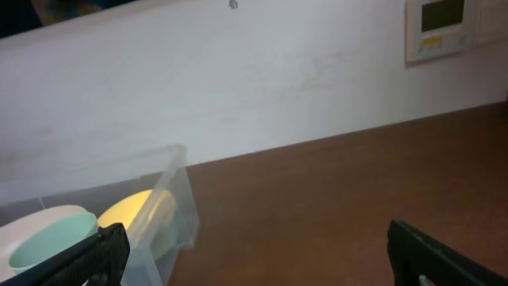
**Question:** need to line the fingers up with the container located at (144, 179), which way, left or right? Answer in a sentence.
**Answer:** The answer is left.

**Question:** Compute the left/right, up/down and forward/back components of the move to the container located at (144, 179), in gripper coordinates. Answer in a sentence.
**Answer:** Shift 18.2 cm left, 16.5 cm down and 29.1 cm forward.

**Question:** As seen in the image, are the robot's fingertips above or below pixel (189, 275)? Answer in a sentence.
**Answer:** In the image, the robot's fingertips are above pixel (189, 275).

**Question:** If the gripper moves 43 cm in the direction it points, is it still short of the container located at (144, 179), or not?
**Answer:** No

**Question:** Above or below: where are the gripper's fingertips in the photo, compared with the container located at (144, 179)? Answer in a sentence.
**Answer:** In the photo, the gripper's fingertips are below the container located at (144, 179).

